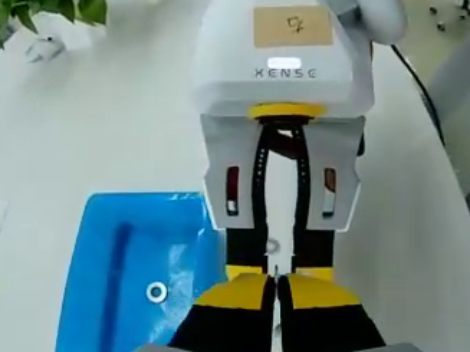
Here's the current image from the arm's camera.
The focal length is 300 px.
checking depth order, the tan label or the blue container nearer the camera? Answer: tan label
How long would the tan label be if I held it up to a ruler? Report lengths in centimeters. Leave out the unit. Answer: 2.5
